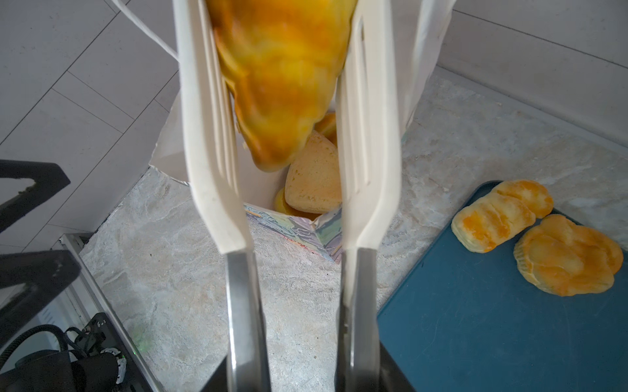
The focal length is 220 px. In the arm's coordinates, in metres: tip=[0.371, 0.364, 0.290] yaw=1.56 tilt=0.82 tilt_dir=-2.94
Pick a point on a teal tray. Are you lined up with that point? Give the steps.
Teal tray: at (476, 322)
Where the gripper would land if lowered vertically: (338, 303)
Error right in the image ≈ 0.183 m
Error up in the image ≈ -0.021 m
Image right, in the arm's axes = (cos(yaw), sin(yaw)) = (cos(1.56), sin(1.56)) = (0.011, 1.000)
Image up, in the arm's axes = (-sin(yaw), cos(yaw)) = (-1.000, 0.011)
Move = error right * image right + error up * image up = 0.183 * (0.011, 1.000) + (-0.021) * (-1.000, 0.011) = (0.023, 0.183) m
New position = tip + move = (0.371, 0.364) + (0.023, 0.183) = (0.394, 0.547) m
Distance to move = sqrt(0.023^2 + 0.183^2) = 0.184 m
Lined up (within 0.02 m)? 0.184 >= 0.02, so no
